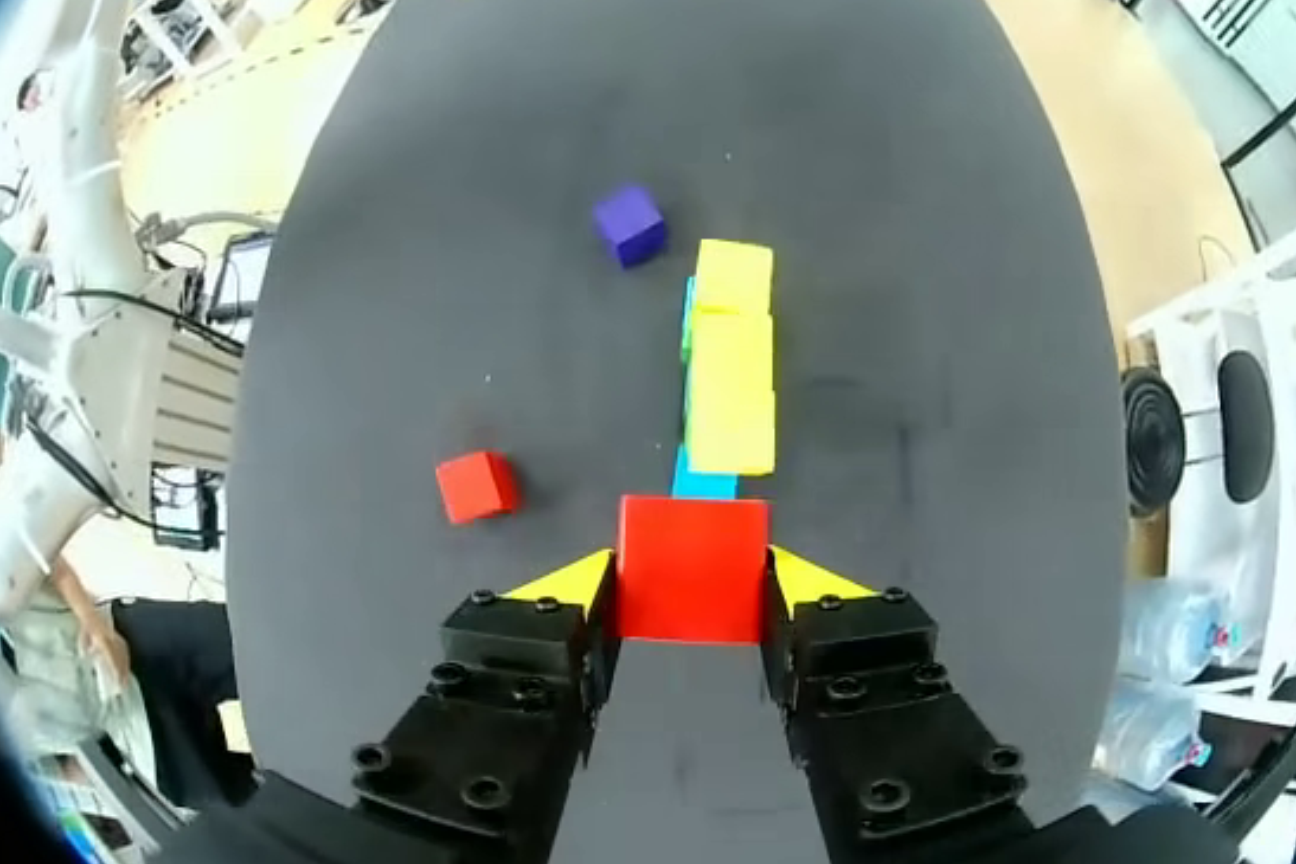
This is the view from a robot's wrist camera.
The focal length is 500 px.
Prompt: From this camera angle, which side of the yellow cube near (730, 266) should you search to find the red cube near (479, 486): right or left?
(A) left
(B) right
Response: A

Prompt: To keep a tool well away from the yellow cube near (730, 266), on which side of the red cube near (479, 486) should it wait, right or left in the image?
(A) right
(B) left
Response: B

